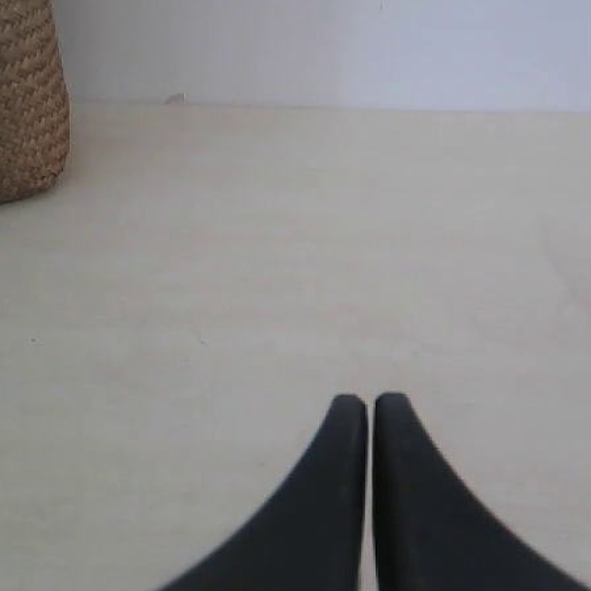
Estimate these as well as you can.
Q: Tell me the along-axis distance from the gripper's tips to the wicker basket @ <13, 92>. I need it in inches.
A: Roughly 13.9 in.
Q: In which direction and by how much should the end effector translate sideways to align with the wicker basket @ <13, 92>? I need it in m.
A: For the wicker basket @ <13, 92>: 0.239 m to the left.
